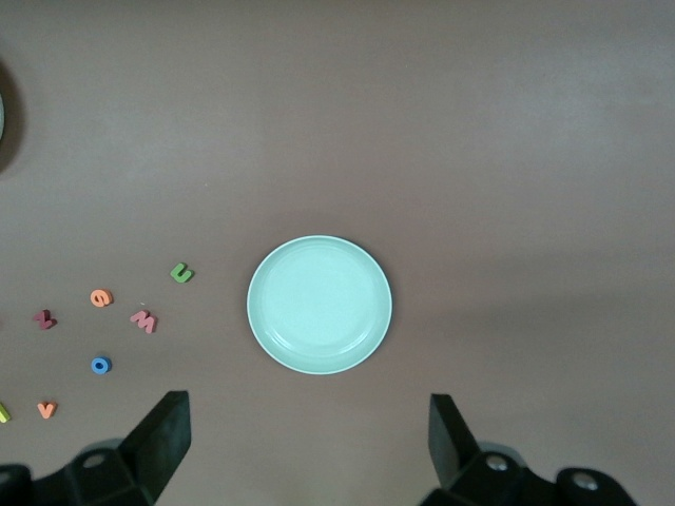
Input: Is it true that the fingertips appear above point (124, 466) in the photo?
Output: Yes.
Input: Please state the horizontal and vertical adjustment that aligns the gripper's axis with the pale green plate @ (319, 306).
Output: Left by 15 mm; down by 61 mm.
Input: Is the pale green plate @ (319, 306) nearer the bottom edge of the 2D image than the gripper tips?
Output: No.
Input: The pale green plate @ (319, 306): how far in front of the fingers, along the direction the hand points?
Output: 412 mm.
